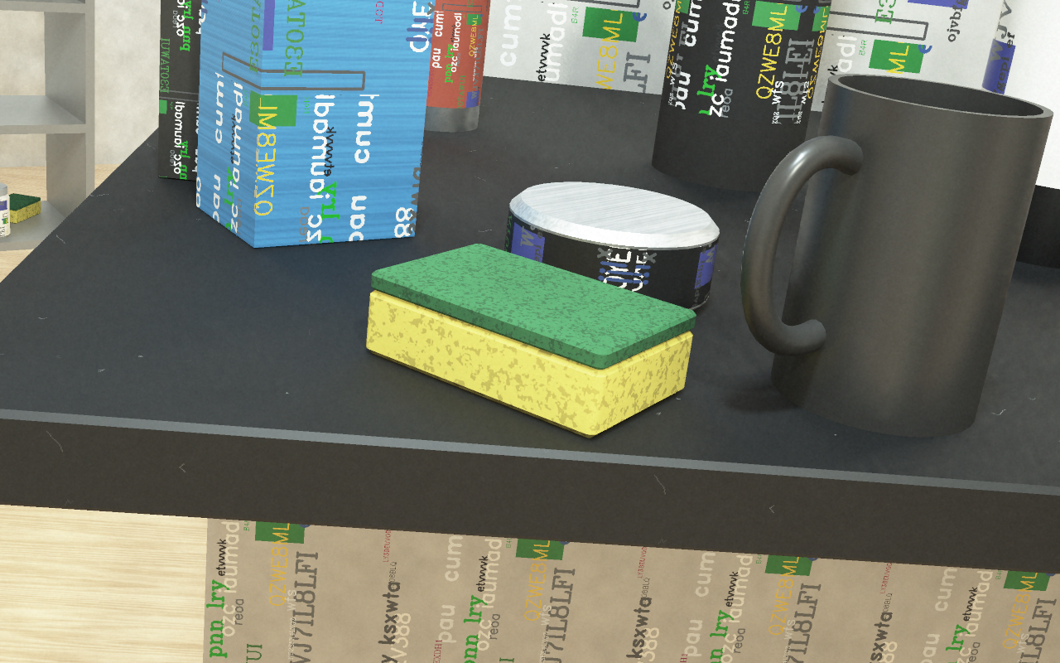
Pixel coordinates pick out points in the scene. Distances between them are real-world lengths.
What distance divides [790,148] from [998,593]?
2.267ft

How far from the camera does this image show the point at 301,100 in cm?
50.2

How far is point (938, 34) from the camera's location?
1035 millimetres

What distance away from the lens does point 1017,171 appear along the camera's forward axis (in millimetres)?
384

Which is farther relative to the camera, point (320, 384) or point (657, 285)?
point (657, 285)

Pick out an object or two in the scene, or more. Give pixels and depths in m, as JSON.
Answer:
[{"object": "can", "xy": [618, 238], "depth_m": 0.469}]

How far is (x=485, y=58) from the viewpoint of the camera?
1.01 m

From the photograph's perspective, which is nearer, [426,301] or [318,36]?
[426,301]

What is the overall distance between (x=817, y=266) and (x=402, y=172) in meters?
0.20

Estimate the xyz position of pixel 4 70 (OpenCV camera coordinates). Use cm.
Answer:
(-147.6, -73.1, 354.2)

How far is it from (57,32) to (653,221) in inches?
85.42

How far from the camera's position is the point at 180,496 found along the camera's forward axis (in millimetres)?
361

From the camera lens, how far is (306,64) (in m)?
0.50

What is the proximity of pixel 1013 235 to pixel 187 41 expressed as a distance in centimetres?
37.4

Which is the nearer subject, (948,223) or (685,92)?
(948,223)

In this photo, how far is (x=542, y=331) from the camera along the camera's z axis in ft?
1.24

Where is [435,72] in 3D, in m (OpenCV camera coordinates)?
(-0.058, -0.158, 0.770)

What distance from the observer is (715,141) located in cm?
71.7
